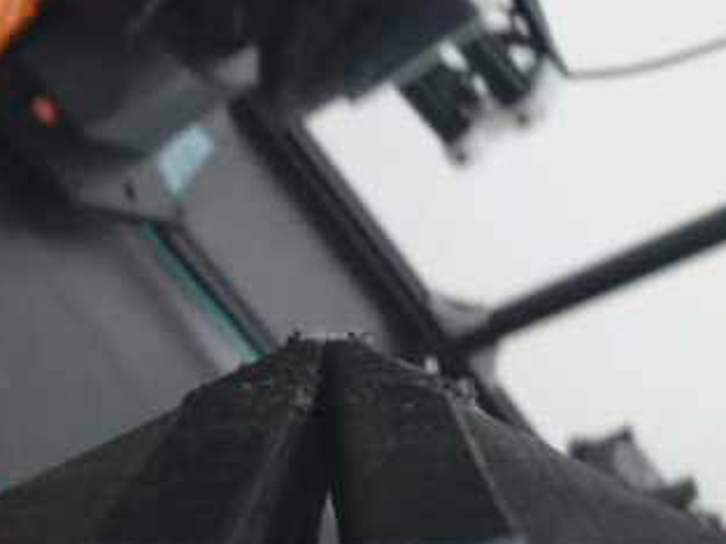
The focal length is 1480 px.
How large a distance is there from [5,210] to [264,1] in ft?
1.129

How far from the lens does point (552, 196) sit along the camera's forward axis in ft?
6.584

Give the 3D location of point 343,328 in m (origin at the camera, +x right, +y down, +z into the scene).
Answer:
(-0.012, 0.036, 0.926)

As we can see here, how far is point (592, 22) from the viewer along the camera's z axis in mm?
1887

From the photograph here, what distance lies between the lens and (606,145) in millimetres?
1955

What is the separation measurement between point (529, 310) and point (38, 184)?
349mm

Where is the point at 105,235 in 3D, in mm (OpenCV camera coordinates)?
(-136, -19, 781)

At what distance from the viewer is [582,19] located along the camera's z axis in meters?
1.888

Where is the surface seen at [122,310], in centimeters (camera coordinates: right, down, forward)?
(-12.5, 2.0, 76.9)

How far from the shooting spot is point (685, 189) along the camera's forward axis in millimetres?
1977

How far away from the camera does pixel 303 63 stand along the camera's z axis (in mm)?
395

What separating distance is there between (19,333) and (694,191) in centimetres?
141.5

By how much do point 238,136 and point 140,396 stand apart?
22.1 centimetres

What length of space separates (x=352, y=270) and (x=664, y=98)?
1049mm

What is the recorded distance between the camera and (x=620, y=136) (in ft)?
6.384

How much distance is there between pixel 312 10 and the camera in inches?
15.69

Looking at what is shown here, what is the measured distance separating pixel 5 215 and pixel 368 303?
0.297m

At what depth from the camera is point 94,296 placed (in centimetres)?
75.7
